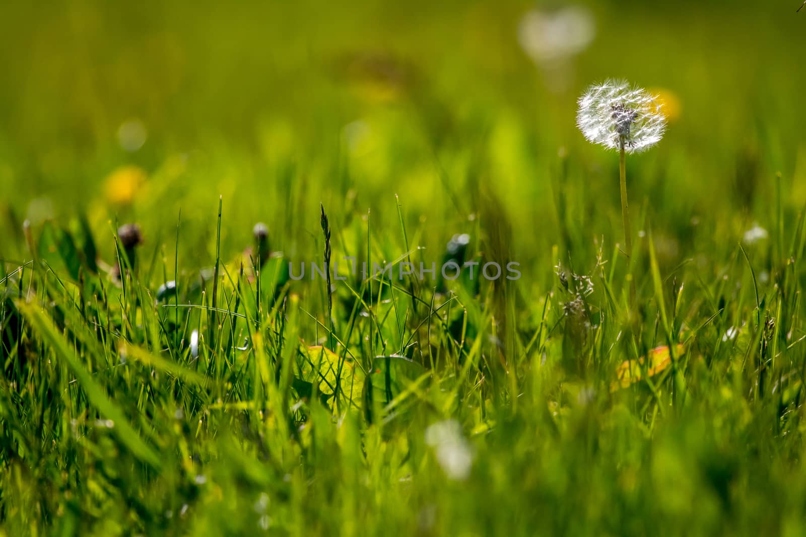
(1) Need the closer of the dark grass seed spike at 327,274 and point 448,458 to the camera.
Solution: point 448,458
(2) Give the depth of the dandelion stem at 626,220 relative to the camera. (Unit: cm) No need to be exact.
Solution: 54 cm
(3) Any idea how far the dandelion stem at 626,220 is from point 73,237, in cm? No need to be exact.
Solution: 36 cm
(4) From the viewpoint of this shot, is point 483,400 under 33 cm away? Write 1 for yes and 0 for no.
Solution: 0
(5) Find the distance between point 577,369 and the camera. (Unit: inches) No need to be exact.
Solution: 20 in
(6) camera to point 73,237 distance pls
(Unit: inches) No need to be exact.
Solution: 28 in
